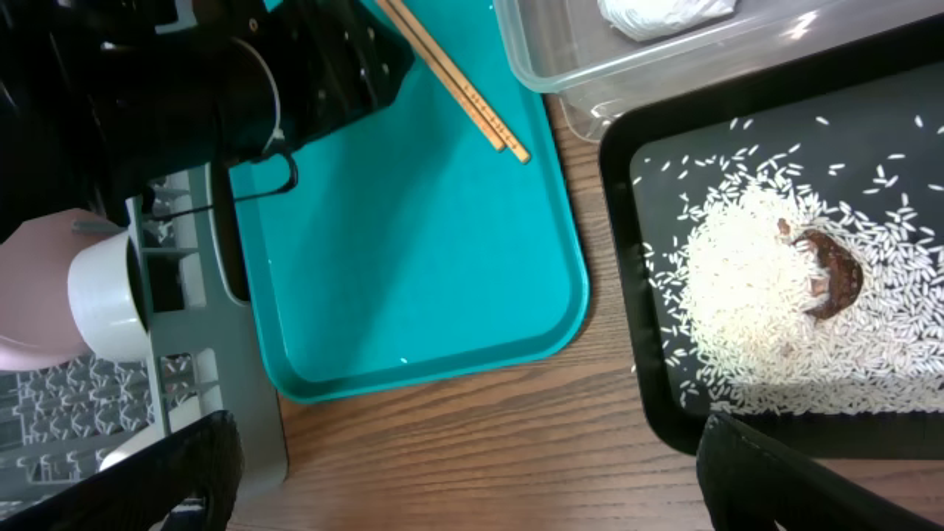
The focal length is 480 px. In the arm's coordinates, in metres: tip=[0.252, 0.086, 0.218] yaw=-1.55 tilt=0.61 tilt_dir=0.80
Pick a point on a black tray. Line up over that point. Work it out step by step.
Black tray: at (887, 435)
Going straight down, the gripper lands at: (627, 320)
Offset right in the image ≈ 0.123 m
Offset up in the image ≈ -0.050 m
Image right, in the arm's axes = (cos(yaw), sin(yaw)) = (cos(-1.55), sin(-1.55)) = (0.021, -1.000)
Image up, in the arm's axes = (-sin(yaw), cos(yaw)) = (1.000, 0.021)
Move = offset right × image right + offset up × image up = 0.123 × (0.021, -1.000) + (-0.050) × (1.000, 0.021) = (-0.047, -0.124) m
New position = tip + move = (0.252, 0.086) + (-0.047, -0.124) = (0.205, -0.038) m
Length of the move = √((-0.047)² + (-0.124)²) = 0.133 m
Lined up before moving (within 0.02 m)? 0.133 ≥ 0.02, so no
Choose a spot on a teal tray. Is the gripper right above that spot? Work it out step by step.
Teal tray: at (418, 272)
Going straight down, the gripper lands at: (627, 320)
Offset right in the image ≈ -0.157 m
Offset up in the image ≈ 0.026 m
Image right, in the arm's axes = (cos(yaw), sin(yaw)) = (cos(-1.55), sin(-1.55)) = (0.021, -1.000)
Image up, in the arm's axes = (-sin(yaw), cos(yaw)) = (1.000, 0.021)
Move = offset right × image right + offset up × image up = -0.157 × (0.021, -1.000) + 0.026 × (1.000, 0.021) = (0.023, 0.158) m
New position = tip + move = (0.252, 0.086) + (0.023, 0.158) = (0.275, 0.244) m
Length of the move = √(0.023² + 0.158²) = 0.160 m
Lined up (within 0.02 m)? 0.160 ≥ 0.02, so no
